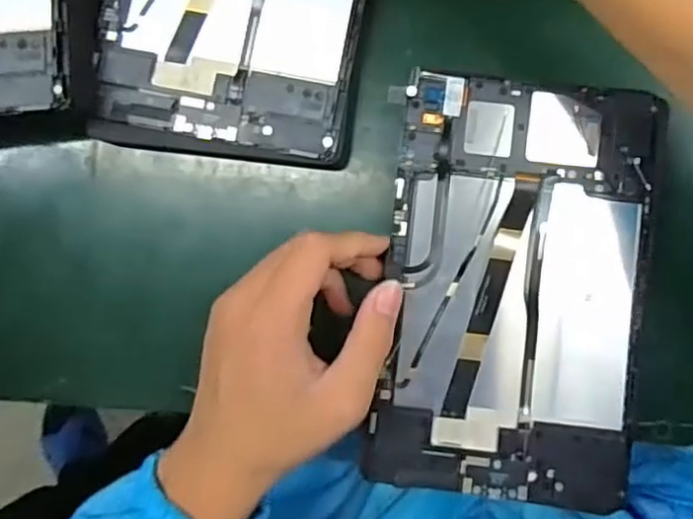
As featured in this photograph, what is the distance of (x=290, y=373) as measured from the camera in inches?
13.08

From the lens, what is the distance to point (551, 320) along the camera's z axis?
72.7 cm

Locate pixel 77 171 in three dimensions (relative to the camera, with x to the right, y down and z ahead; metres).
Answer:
(-0.164, -0.059, 0.416)

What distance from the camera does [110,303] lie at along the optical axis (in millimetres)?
414

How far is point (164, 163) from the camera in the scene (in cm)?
41.3

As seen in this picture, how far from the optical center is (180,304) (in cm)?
41.3

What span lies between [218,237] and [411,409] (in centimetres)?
16.0

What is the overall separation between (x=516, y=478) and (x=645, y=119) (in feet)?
0.72

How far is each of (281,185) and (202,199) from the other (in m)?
0.05

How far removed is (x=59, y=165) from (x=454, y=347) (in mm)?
269

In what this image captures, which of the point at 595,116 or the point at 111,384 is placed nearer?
the point at 595,116

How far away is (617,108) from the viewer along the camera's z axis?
349 mm

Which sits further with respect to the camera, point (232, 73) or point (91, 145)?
point (91, 145)

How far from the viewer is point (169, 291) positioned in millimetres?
412

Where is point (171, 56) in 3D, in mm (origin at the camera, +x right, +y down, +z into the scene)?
(-103, -124, 384)

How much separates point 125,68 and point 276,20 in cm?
9.4

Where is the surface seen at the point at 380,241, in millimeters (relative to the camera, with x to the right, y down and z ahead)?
(22, -12, 364)

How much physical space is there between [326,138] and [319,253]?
79 mm

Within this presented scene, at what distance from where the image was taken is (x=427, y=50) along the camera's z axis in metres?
0.39

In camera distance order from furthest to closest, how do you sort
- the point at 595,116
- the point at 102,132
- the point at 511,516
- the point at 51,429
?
1. the point at 51,429
2. the point at 511,516
3. the point at 102,132
4. the point at 595,116

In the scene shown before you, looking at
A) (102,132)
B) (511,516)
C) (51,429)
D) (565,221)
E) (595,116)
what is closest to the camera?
(595,116)

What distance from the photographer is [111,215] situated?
41.6cm
